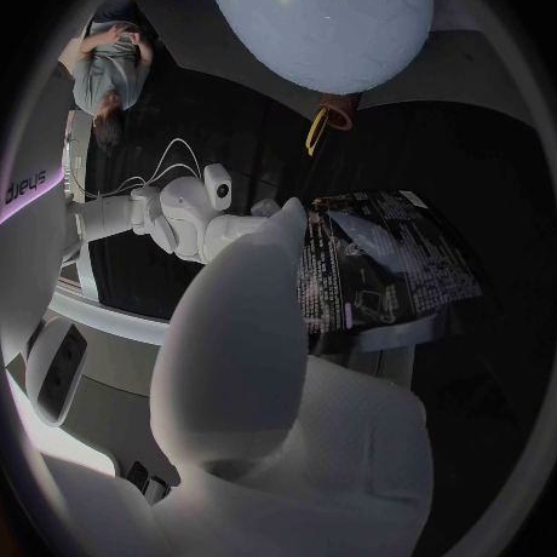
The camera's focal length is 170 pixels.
<question>Taking 0.6m as the threshold, is the spot at [185, 127] beyond it from the camera?
1) No
2) Yes</question>
<answer>2</answer>
<question>How far off is the spot at [299, 92] from whoever took this picture?
1) 0.40m
2) 0.78m</question>
<answer>1</answer>
<question>depth check: the spot at [239, 165] vs the spot at [306, 92], which is farther
1) the spot at [239, 165]
2) the spot at [306, 92]</question>
<answer>1</answer>
<question>Identify the one closer to the camera: the spot at [172, 308] or the spot at [149, 153].
1) the spot at [172, 308]
2) the spot at [149, 153]</question>
<answer>2</answer>
<question>Quick one: depth of the spot at [141, 332]?
1) 5.63m
2) 1.22m
3) 2.62m</question>
<answer>2</answer>
<question>Checking: how far is the spot at [149, 153] from the spot at [141, 332]?
1) 2.02m
2) 1.25m</question>
<answer>2</answer>
<question>Measure how far the spot at [172, 308] and the spot at [306, 92] are from each other.
1) 2.83m
2) 1.65m</question>
<answer>2</answer>
